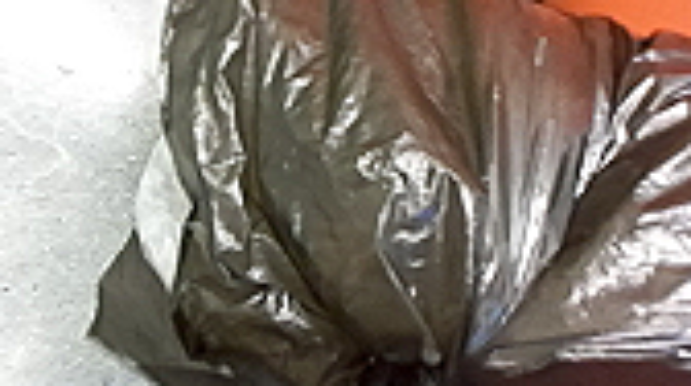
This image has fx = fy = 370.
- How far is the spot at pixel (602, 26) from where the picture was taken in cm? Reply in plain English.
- Roughly 14.4 cm.
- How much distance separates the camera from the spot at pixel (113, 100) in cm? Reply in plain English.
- 26.0 cm from the camera.
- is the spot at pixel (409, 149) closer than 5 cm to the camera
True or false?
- false
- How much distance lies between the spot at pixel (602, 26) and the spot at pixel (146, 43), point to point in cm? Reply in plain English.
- Estimated: 28.0 cm.
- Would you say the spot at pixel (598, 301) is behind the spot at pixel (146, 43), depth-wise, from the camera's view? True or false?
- false
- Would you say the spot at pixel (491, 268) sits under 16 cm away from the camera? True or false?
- true
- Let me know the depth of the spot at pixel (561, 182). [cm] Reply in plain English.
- Roughly 13.0 cm.
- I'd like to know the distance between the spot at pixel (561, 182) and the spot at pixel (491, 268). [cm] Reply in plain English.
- My estimate is 4.0 cm.
